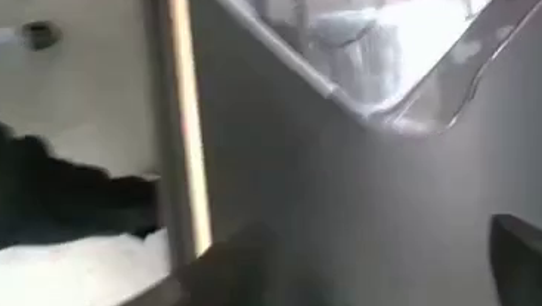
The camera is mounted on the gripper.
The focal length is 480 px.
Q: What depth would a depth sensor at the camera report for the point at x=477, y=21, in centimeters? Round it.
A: approx. 30 centimetres
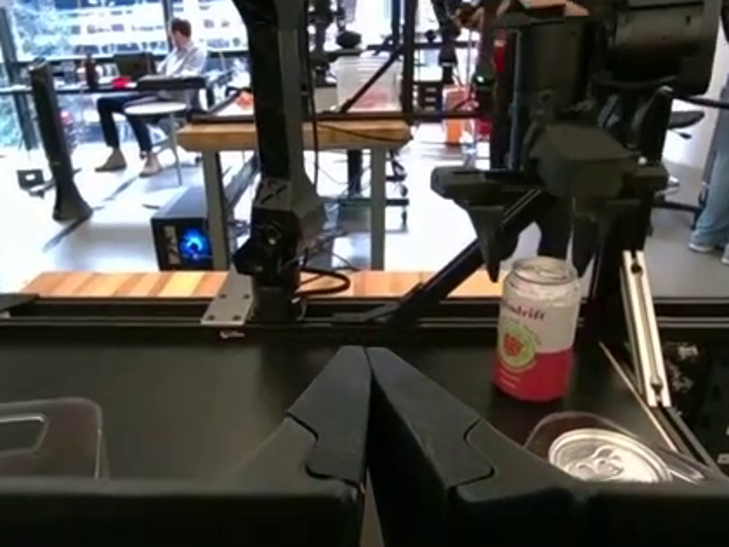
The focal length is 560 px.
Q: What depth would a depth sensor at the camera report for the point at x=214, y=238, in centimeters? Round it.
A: approx. 204 centimetres
